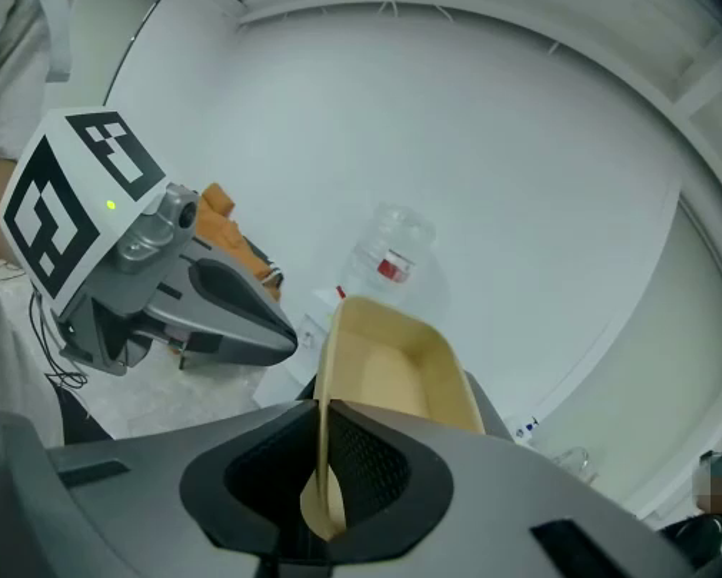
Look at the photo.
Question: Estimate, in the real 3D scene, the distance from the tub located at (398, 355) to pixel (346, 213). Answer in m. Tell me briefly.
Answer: Roughly 1.06 m in a straight line.

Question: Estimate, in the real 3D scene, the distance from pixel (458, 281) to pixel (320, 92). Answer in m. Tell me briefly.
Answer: Roughly 1.42 m in a straight line.

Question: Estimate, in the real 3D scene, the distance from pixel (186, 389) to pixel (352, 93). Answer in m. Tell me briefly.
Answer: Roughly 1.96 m in a straight line.

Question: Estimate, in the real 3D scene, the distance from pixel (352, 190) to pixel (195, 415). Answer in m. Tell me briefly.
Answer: Roughly 1.45 m in a straight line.

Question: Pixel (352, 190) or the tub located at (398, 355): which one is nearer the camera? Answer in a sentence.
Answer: The tub located at (398, 355) is closer.

